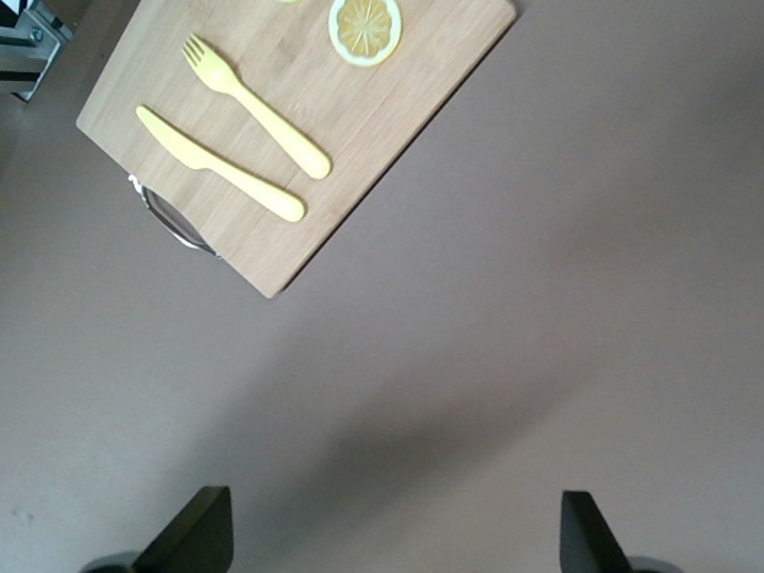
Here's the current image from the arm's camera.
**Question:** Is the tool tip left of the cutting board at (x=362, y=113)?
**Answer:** no

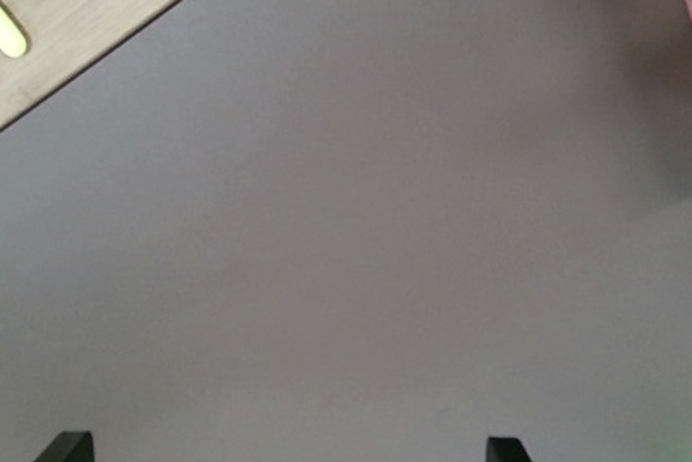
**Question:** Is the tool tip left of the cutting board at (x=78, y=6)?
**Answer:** no

